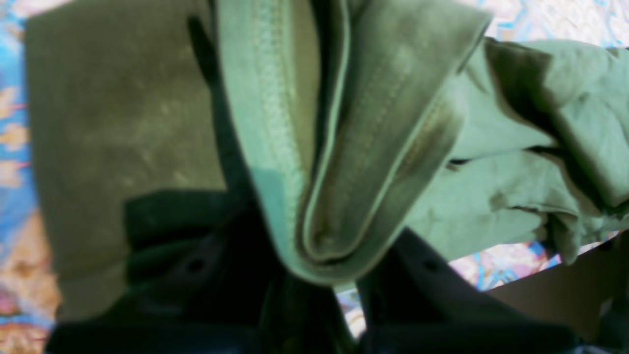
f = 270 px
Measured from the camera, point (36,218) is 12.1 cm away.
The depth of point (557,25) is 22.1 cm.
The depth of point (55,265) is 12.0 cm.
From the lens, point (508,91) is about 16.8 cm away.
